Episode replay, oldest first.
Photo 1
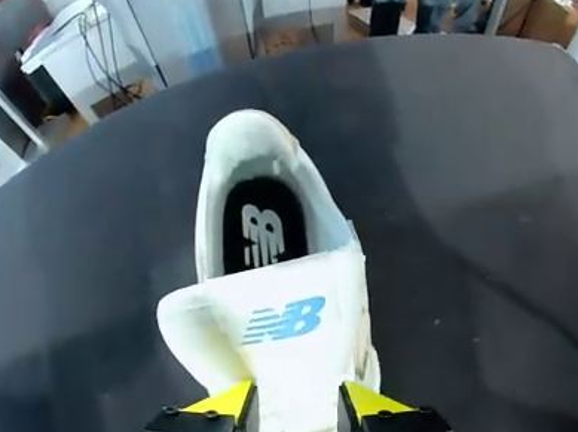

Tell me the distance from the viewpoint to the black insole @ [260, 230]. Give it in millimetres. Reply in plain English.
It's 223 mm away.
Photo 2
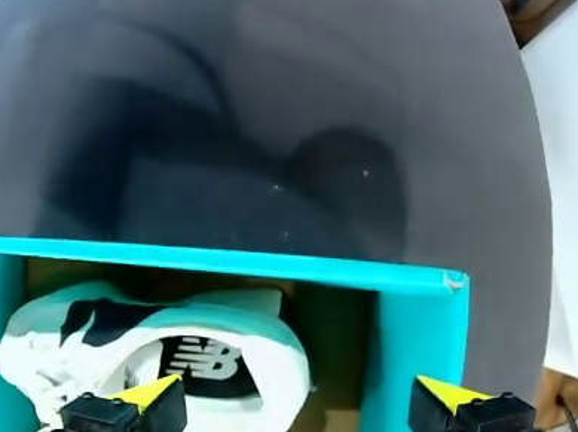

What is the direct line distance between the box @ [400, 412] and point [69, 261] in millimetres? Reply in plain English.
I'd say 310 mm.
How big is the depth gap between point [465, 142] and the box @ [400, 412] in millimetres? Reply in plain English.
133 mm.
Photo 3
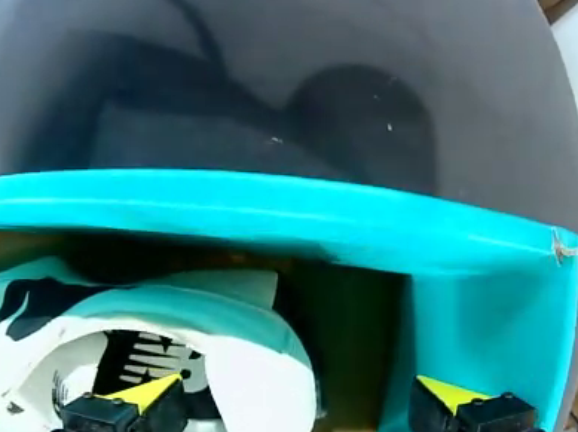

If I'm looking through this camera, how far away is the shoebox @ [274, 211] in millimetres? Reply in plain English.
The shoebox @ [274, 211] sits about 61 mm away.
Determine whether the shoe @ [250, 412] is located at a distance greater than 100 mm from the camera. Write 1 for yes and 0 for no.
0
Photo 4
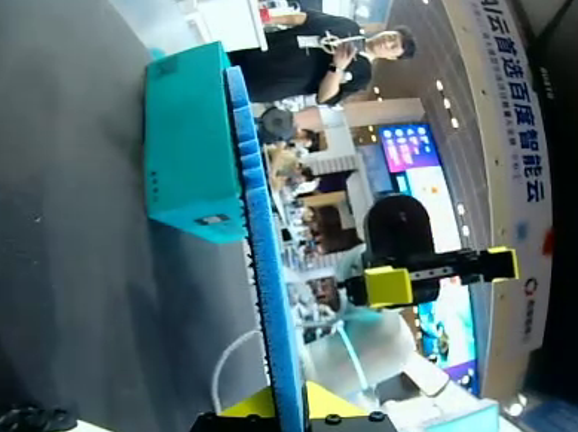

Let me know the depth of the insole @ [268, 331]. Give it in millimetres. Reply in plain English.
Somewhere near 76 mm.
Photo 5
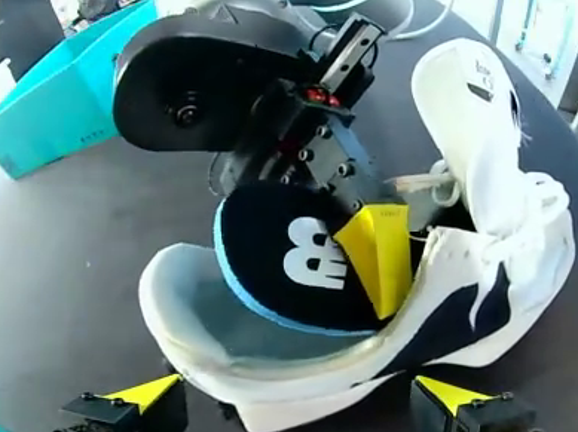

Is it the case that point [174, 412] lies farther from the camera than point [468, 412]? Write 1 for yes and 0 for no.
1
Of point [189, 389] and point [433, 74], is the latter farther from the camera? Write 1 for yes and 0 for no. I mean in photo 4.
1
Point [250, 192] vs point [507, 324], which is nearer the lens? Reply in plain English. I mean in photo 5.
Looks like point [250, 192].
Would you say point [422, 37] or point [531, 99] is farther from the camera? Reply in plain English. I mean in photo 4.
Point [422, 37] sits farther back.
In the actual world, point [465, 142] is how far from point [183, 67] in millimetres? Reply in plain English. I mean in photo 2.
Estimated: 307 mm.
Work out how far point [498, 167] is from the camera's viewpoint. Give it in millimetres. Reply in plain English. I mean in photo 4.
4806 mm from the camera.
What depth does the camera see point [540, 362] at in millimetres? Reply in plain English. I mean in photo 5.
I'd estimate 155 mm.
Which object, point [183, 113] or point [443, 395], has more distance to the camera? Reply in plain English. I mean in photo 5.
Point [183, 113].
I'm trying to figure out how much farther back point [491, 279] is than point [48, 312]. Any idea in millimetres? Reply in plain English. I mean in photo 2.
Around 82 mm deeper.
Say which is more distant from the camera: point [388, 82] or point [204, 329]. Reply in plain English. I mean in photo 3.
My answer is point [388, 82].
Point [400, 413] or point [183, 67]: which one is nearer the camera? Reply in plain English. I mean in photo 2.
The nearer one is point [400, 413].
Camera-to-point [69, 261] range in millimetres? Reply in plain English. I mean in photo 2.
That's 249 mm.
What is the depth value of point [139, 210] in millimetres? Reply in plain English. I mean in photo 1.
That's 297 mm.
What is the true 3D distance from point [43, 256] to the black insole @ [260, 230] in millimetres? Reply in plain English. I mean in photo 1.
280 mm
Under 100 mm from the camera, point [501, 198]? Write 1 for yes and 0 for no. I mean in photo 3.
0
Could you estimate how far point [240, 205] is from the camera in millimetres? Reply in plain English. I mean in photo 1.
It's roughly 216 mm from the lens.
